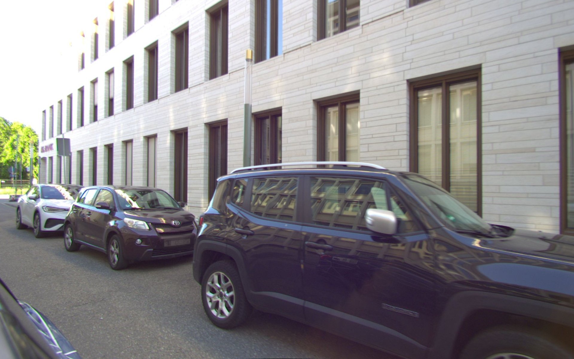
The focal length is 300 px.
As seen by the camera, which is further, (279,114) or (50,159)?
(50,159)

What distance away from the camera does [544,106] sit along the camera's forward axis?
487 cm

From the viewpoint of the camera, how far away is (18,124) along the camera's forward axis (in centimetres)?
6799

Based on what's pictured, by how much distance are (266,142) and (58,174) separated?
21667mm

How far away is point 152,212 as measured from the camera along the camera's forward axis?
218 inches

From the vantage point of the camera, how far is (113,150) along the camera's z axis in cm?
1626

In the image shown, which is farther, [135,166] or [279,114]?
[135,166]

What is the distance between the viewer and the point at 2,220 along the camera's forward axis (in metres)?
13.5

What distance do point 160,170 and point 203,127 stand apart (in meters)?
3.36

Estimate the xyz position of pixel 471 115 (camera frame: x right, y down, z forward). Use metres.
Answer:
(3.73, -1.22, 5.91)

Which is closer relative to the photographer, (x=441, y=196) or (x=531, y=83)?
(x=441, y=196)

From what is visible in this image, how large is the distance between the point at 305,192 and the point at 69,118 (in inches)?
994

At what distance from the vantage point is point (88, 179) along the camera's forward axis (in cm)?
1856

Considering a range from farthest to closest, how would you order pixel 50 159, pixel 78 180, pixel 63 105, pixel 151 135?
1. pixel 50 159
2. pixel 63 105
3. pixel 78 180
4. pixel 151 135

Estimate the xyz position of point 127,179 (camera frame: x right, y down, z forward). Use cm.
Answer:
(-805, 4, 1551)

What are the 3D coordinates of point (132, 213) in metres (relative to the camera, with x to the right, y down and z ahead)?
(-2.76, 0.63, 5.50)

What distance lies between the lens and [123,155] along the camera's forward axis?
51.1 feet

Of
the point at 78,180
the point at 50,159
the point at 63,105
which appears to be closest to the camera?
the point at 78,180

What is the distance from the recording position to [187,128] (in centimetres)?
1184

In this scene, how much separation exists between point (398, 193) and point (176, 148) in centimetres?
1168

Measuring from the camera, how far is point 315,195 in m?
2.55

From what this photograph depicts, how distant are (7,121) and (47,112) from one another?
51151 millimetres

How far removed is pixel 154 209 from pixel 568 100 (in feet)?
24.7
